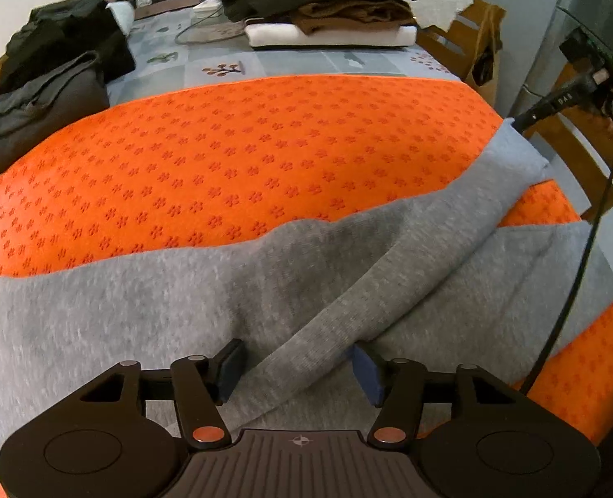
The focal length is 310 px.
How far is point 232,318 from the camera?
0.160 metres

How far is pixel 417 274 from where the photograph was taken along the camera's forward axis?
0.179m

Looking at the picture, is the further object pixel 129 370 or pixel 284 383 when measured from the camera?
pixel 284 383

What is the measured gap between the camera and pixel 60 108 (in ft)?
0.826

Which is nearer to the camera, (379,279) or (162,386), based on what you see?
(162,386)

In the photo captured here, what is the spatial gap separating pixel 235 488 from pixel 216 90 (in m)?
0.363

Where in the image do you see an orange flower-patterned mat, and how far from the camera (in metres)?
(243, 149), 0.255 metres

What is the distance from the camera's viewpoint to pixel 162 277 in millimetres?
171

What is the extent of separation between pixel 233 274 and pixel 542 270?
0.791 feet

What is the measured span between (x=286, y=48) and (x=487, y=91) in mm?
629

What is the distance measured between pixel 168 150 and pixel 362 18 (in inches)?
13.21

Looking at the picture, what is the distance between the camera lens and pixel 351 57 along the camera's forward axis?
38.6cm

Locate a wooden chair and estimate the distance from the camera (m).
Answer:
[469, 39], 0.700 m

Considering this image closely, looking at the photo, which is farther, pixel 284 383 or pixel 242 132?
pixel 242 132

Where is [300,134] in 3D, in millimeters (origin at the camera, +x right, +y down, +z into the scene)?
(-6, -104, 270)

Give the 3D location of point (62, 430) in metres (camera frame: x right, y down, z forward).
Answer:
(-0.054, 0.039, 0.043)

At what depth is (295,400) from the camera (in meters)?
0.146

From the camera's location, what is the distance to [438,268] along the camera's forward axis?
0.600ft

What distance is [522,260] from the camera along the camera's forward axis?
0.206m

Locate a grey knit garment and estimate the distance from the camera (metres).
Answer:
(139,307), 0.161 metres
